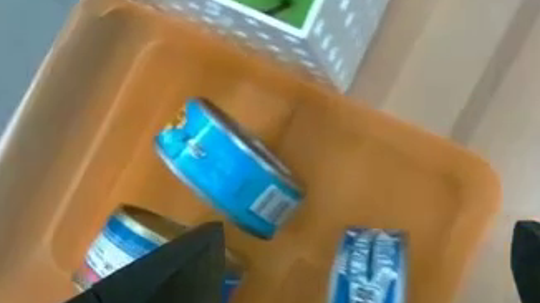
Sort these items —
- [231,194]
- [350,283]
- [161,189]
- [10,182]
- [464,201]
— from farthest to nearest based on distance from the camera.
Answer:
[161,189] → [10,182] → [464,201] → [231,194] → [350,283]

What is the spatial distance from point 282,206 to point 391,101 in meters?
0.10

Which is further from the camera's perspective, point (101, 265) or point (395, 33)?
point (395, 33)

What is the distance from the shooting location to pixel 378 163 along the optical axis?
0.32 metres

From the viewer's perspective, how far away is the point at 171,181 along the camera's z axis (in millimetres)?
357

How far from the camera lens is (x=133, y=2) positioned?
1.070ft

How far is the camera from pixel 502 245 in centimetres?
29.9

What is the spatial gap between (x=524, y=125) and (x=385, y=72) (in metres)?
0.09

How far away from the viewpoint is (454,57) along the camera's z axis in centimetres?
31.8

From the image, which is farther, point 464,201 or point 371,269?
point 464,201

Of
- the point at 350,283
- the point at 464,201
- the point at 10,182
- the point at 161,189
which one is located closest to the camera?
the point at 350,283

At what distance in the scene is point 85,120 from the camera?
37.1 centimetres

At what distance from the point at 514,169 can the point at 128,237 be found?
0.712 feet

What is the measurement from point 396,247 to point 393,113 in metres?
0.10

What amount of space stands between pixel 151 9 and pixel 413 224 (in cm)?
20.1

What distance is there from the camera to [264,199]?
26.8 cm

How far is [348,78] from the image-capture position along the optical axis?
319 mm

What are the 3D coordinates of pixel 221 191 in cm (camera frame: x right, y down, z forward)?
(-2.3, 1.9, 26.1)

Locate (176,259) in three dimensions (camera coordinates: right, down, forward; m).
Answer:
(-0.014, 0.017, 0.086)

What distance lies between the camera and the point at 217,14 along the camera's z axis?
0.25 metres

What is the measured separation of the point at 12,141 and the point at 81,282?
9.6 cm

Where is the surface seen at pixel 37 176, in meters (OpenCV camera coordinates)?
(-0.144, 0.015, 0.349)

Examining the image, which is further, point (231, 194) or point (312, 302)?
point (312, 302)
